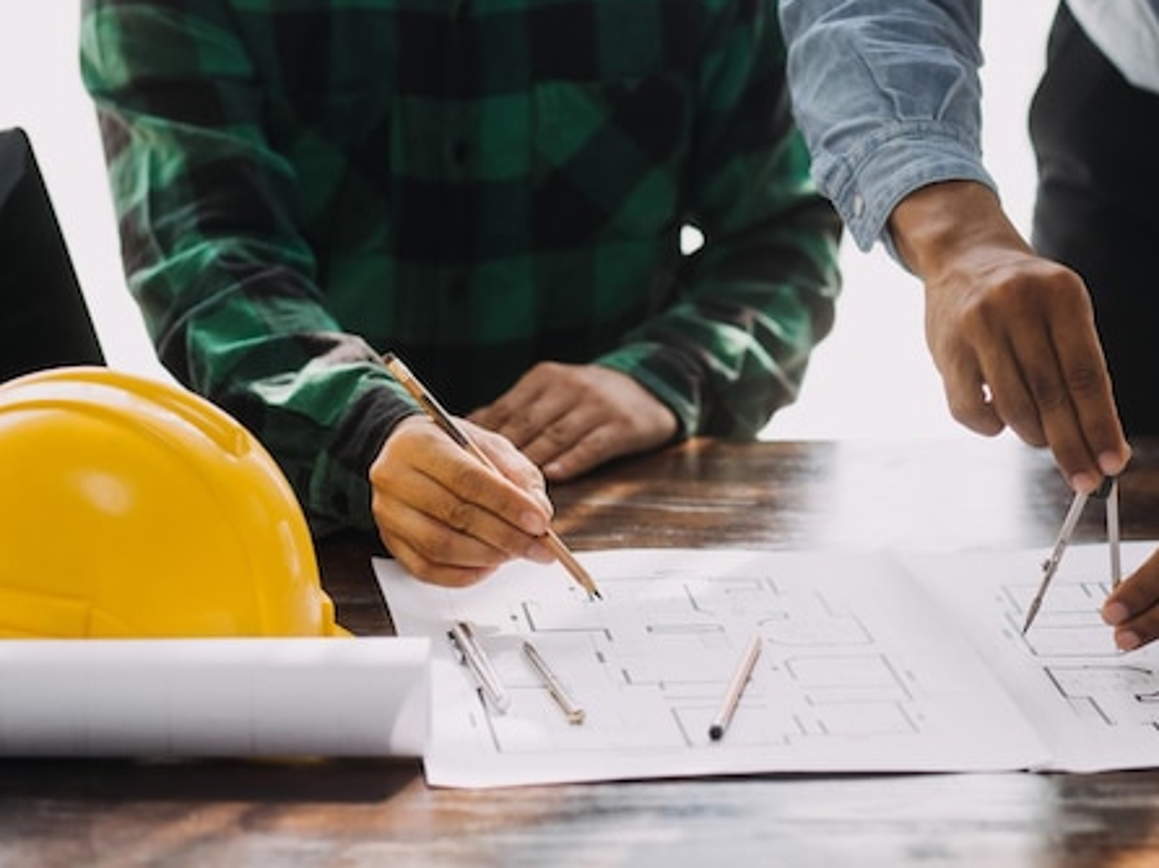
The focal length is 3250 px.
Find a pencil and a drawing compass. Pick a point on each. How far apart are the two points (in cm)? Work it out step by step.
Pencil: pixel (484, 461), depth ≈ 169.6 cm
Drawing compass: pixel (1066, 536), depth ≈ 166.7 cm
Gap across the image ≈ 30.3 cm
Depth gap = 169.6 - 166.7 = 2.9 cm
Total distance = √(gap across the image² + depth gap²) = √(30.3² + 2.9²) = 30.4 cm
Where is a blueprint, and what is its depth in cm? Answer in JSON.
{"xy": [689, 661], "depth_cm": 159.2}
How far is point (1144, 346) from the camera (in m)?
2.14
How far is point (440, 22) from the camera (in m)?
2.10
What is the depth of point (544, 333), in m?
2.17
